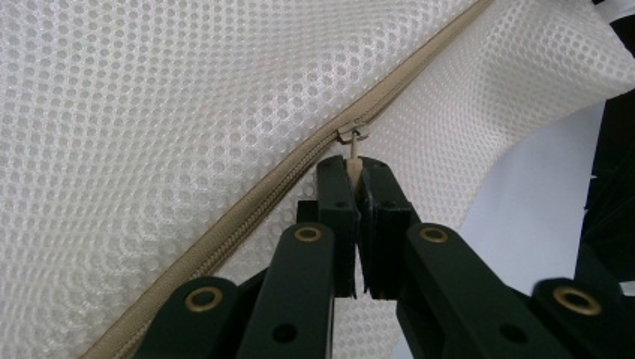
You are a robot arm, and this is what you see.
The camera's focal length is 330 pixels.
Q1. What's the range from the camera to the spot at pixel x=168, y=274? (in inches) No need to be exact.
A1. 4

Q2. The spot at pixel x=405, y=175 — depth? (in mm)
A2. 142

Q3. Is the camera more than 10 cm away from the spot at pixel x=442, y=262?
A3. No.

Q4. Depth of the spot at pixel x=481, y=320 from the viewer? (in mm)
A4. 49

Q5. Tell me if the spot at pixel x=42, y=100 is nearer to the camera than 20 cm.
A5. Yes.

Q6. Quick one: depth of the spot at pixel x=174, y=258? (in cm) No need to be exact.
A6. 9

